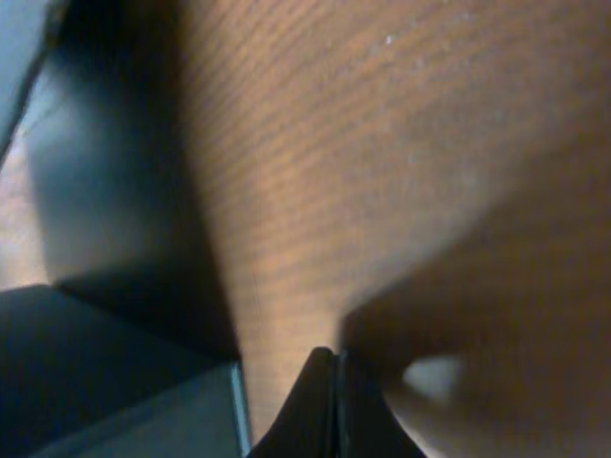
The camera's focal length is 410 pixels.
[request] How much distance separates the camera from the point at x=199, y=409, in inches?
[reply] About 4.7 in from the camera.
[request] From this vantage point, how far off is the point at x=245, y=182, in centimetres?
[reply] 11.3 cm.
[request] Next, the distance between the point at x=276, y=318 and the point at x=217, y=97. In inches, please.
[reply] Best guess: 2.5 in.
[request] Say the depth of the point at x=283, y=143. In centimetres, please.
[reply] Looks like 10.0 cm.
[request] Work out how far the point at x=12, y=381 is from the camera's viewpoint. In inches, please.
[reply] About 5.0 in.
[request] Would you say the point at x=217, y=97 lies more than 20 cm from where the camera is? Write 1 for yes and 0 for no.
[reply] 0
